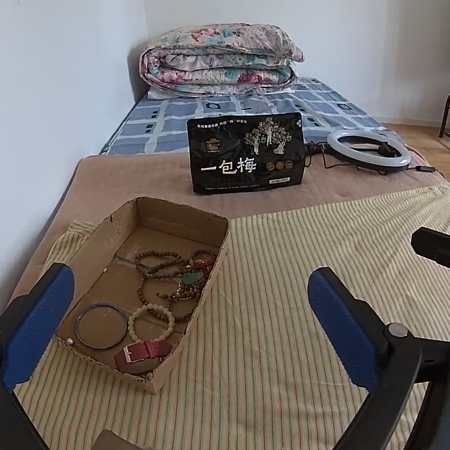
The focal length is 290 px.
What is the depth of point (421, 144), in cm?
144.3
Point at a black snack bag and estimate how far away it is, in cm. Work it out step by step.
Location: (234, 152)
Endpoints: (244, 115), (249, 190)
Apparent span = √((249 - 244)² + (190 - 115)²) = 75 px
True span ≈ 15.0 cm
Depth = focal length · true span / apparent span = 290 · 15.0 / 75 = 58.0 cm
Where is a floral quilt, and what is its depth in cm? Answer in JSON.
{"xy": [221, 57], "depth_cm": 117.1}
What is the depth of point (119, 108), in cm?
105.3
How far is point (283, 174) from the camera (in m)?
0.565
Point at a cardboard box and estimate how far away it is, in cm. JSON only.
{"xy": [146, 223], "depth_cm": 48.0}
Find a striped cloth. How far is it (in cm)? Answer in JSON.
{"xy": [257, 398], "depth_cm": 24.2}
